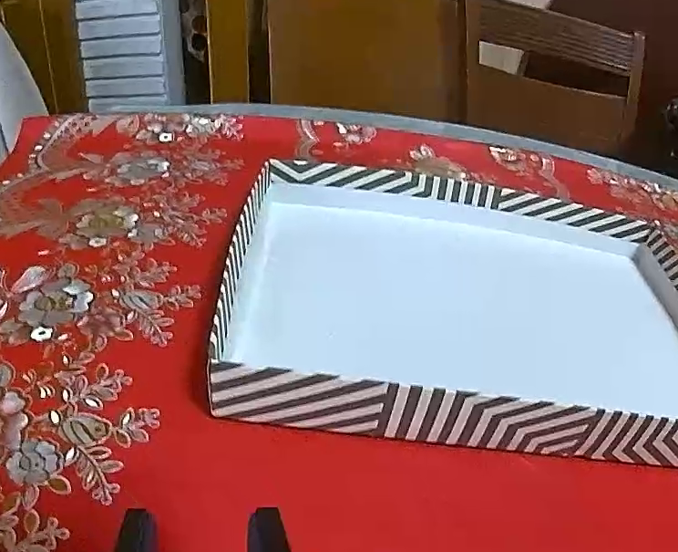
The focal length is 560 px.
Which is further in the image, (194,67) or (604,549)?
(194,67)

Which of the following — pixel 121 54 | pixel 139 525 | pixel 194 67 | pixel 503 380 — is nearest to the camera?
pixel 139 525

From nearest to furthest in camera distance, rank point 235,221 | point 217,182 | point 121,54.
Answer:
point 235,221
point 217,182
point 121,54

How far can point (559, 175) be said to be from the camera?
57.7cm

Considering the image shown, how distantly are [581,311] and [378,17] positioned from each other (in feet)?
2.61

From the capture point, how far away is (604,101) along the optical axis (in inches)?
38.40

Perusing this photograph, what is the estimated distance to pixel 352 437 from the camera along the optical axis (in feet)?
0.83

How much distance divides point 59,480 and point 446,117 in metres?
0.98

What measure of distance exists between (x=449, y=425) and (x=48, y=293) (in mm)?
253

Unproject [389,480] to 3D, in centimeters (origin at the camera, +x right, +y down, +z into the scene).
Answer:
(2.5, 8.8, 23.7)

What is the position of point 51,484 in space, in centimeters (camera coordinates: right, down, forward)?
(-12.4, 8.9, 20.8)

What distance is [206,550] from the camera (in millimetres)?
195

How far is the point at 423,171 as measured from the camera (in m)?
0.53

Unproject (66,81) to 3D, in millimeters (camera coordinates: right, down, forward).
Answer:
(-553, -445, 1062)

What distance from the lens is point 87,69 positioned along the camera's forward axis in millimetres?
1073

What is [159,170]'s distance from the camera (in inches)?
19.07

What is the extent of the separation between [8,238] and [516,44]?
90.4cm

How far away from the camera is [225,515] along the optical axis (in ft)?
0.69

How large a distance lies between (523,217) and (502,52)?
744 mm

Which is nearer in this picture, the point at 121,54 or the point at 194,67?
the point at 121,54

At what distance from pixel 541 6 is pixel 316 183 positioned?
0.99m

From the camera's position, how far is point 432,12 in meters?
0.96

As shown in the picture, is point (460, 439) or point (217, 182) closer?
point (460, 439)
